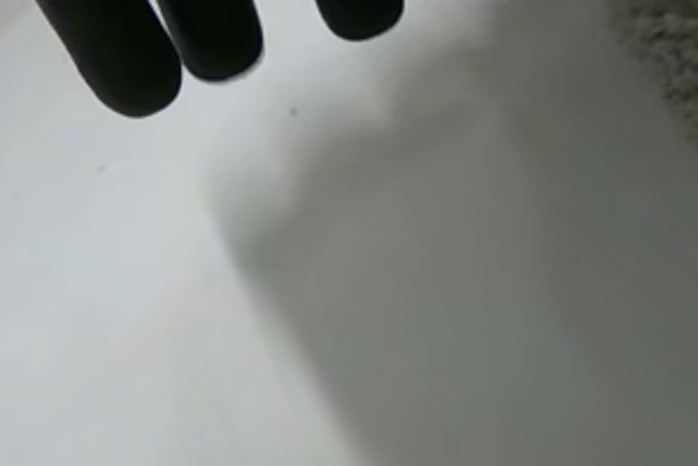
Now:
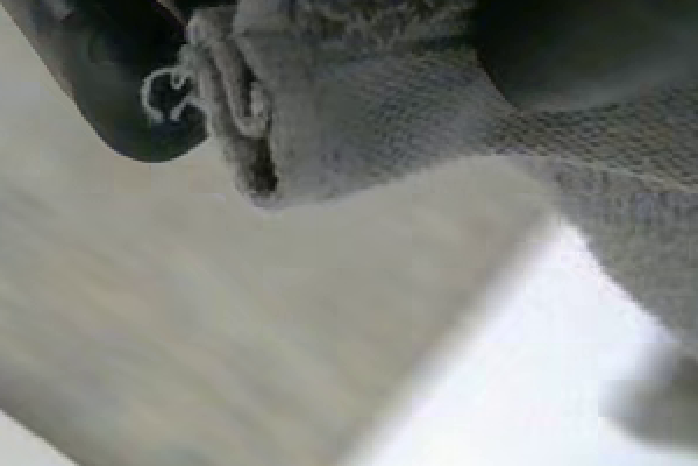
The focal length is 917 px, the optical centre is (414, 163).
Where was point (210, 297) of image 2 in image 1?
out of view
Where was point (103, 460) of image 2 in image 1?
out of view
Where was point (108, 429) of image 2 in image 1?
out of view
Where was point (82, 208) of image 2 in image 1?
out of view
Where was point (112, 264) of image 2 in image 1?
out of view
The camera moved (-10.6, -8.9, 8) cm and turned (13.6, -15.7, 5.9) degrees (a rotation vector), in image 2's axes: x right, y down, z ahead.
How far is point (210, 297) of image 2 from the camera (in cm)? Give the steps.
Same point in image 1: out of view, so can't triangulate
Depth by eye ~ 60.5 cm
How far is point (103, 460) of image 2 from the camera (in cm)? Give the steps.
Same point in image 1: out of view, so can't triangulate
Depth by eye ~ 60.8 cm
